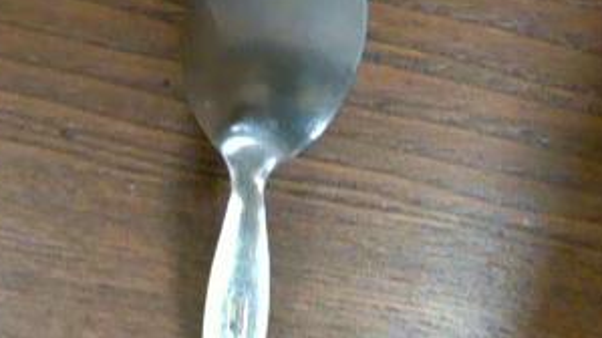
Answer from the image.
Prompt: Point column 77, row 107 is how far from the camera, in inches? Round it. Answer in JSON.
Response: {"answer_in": 4}

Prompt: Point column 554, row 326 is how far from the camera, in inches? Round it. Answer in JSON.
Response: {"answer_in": 5}

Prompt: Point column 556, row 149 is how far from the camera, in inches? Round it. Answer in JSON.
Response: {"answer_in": 5}

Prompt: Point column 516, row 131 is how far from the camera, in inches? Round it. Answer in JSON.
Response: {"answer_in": 5}

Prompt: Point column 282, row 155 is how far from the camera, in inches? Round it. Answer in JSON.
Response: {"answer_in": 4}

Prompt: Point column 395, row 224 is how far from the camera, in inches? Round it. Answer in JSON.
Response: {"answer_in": 5}

